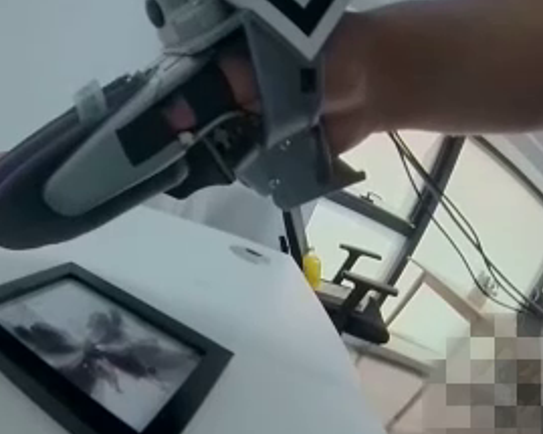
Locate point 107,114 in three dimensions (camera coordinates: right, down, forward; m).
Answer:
(-0.076, -0.057, 0.142)

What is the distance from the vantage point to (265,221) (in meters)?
2.011

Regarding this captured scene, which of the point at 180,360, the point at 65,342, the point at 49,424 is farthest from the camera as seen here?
the point at 180,360

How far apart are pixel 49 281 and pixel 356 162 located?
2.377 m

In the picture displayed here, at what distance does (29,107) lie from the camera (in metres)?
0.545

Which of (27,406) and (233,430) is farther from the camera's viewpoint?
(233,430)

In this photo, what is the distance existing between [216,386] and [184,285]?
13.5 cm

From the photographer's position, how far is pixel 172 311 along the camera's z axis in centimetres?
23.1

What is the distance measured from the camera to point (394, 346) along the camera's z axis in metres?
2.592

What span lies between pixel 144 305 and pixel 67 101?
795 millimetres

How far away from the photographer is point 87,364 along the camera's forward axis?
5.01 inches

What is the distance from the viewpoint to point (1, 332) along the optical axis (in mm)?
109

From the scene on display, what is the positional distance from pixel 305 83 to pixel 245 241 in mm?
433

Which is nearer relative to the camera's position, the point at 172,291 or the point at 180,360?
the point at 180,360

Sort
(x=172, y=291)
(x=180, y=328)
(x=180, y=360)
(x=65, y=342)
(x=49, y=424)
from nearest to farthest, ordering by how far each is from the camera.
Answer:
(x=49, y=424) → (x=65, y=342) → (x=180, y=360) → (x=180, y=328) → (x=172, y=291)

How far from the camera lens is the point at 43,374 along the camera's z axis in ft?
0.328

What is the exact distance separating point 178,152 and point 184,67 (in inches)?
1.47

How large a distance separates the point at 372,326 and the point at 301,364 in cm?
132.0

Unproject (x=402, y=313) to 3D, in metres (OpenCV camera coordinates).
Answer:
(1.162, 0.750, 2.703)

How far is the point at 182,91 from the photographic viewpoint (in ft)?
0.440

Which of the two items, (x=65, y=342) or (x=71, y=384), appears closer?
(x=71, y=384)

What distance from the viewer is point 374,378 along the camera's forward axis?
2155 millimetres

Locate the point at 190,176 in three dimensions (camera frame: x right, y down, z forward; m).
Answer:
(-0.051, -0.028, 0.206)
